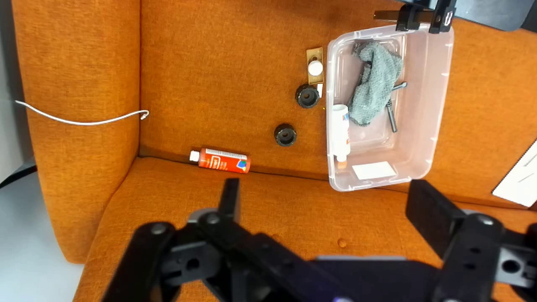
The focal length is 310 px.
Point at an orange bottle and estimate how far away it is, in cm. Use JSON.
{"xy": [215, 160], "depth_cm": 87.5}
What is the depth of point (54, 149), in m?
0.661
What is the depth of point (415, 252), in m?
0.771
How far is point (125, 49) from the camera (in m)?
0.656
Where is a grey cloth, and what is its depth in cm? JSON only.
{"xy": [383, 68], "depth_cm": 74.9}
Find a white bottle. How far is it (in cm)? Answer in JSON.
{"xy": [340, 109], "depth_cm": 79.4}
